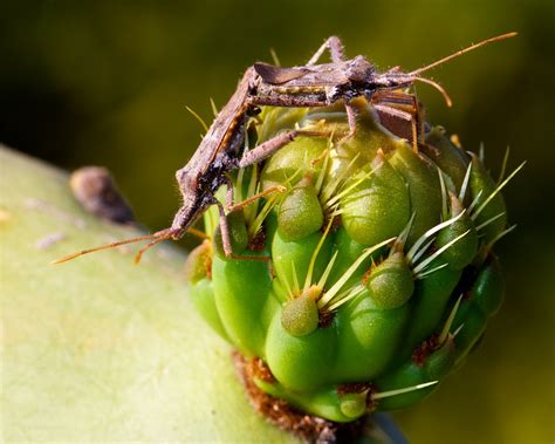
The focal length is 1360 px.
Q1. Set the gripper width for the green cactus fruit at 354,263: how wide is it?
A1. Around 1.0 inches across.

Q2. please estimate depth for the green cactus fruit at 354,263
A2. Maybe 4.4 inches.

